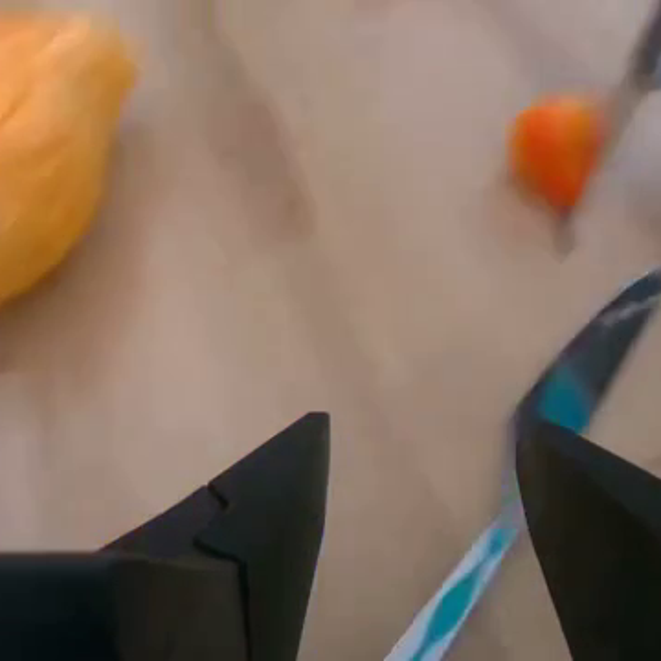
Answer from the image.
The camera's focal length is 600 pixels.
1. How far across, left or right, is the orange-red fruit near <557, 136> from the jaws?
0.047 m to the right
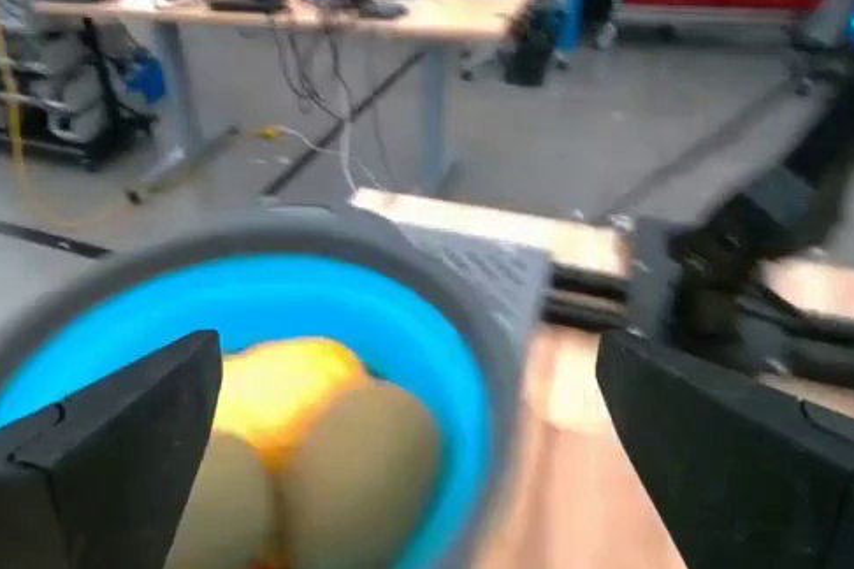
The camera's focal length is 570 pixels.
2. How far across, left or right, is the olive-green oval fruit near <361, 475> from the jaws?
0.011 m to the left
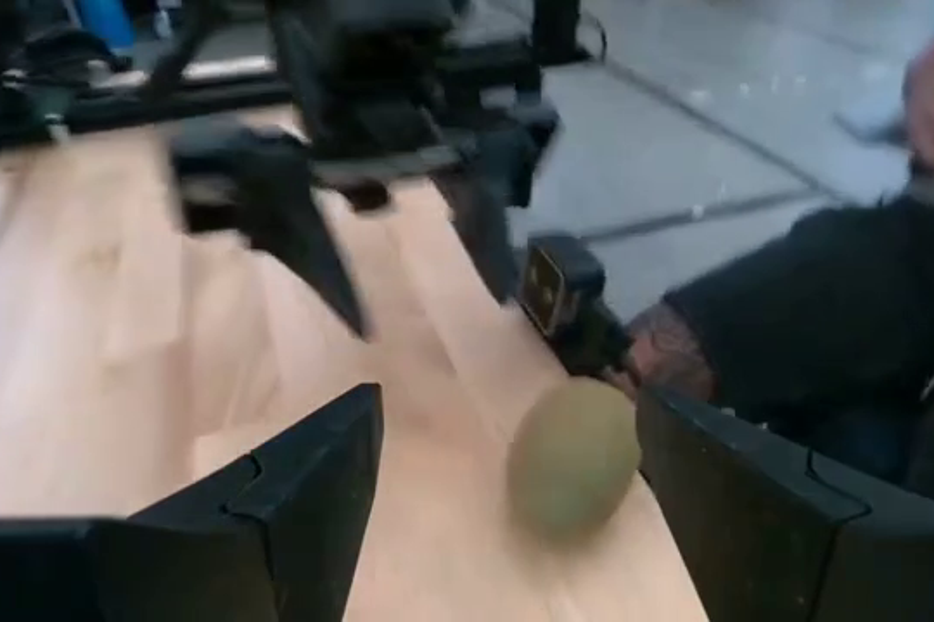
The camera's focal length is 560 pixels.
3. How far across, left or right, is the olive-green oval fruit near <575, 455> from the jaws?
0.035 m to the right
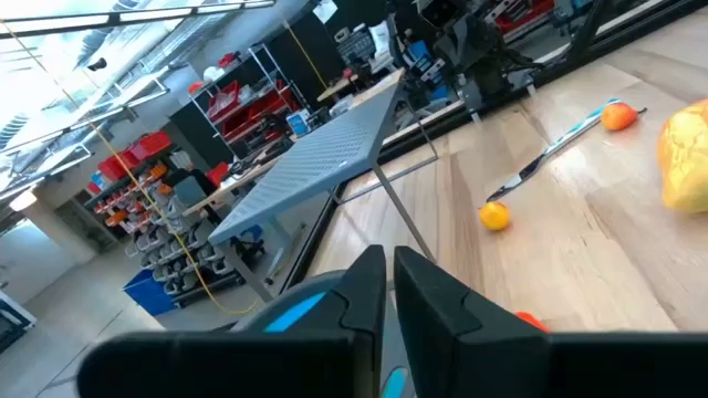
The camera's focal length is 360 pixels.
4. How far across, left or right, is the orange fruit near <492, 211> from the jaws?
0.133 m to the right
